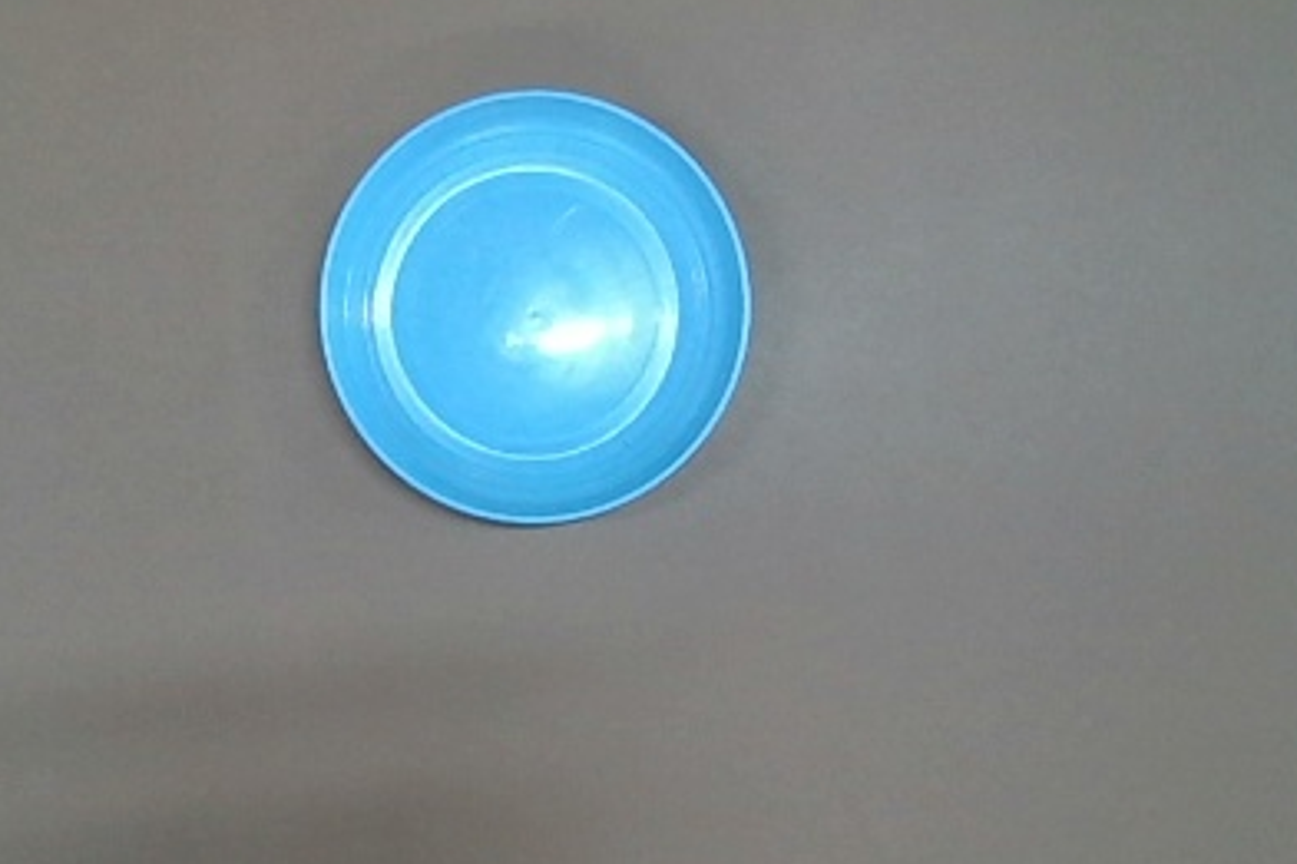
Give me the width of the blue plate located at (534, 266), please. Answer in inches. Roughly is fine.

8 inches

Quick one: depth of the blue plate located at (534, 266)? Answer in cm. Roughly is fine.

60 centimeters

